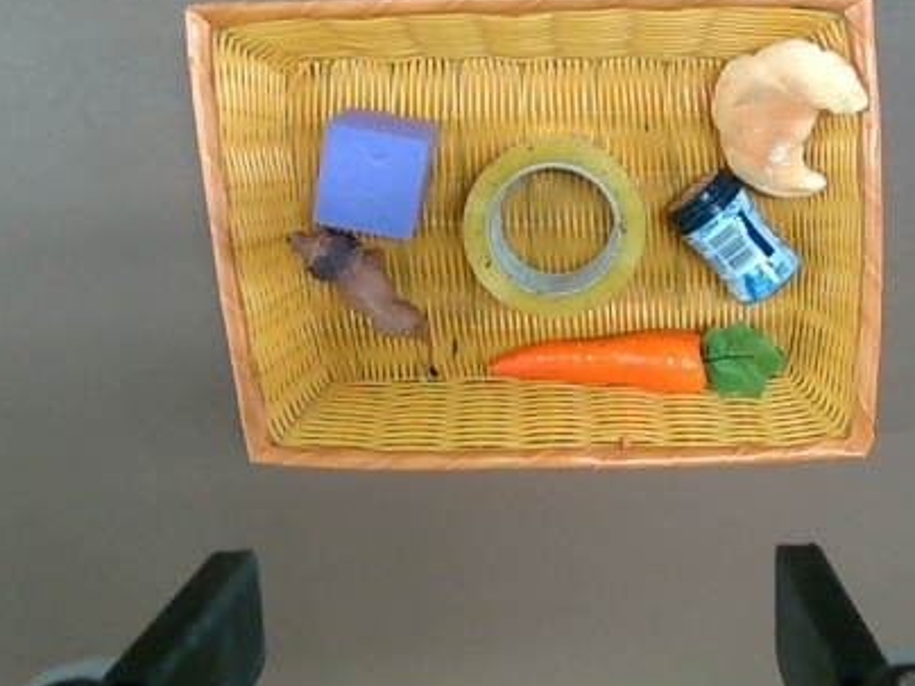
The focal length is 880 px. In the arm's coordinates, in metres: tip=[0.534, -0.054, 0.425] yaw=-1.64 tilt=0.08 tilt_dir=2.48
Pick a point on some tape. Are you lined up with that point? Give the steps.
Tape: at (551, 225)
Where the gripper would land: (583, 215)
Gap right in the picture ≈ -0.021 m
Gap up in the picture ≈ -0.006 m
Picture right, in the arm's axes = (cos(yaw), sin(yaw)) = (cos(-1.64), sin(-1.64)) = (-0.069, -0.998)
Picture up, in the arm's axes = (-sin(yaw), cos(yaw)) = (0.998, -0.069)
Move = gap right · picture right + gap up · picture up = -0.021 · (-0.069, -0.998) + (-0.006) · (0.998, -0.069) = (-0.005, 0.021) m
Target = tip + move = (0.534, -0.054) + (-0.005, 0.021) = (0.529, -0.033) m
Length of the move = √((-0.005)² + 0.021²) = 0.022 m
Lined up (within 0.02 m)? 0.022 ≥ 0.02, so no
